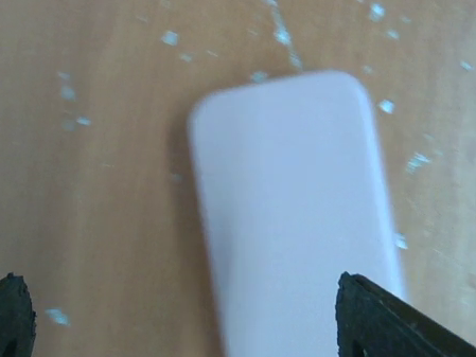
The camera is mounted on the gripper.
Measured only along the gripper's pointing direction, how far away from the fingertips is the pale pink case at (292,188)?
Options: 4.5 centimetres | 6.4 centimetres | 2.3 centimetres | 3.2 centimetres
6.4 centimetres
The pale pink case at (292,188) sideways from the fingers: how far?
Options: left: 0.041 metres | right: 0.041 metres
right: 0.041 metres
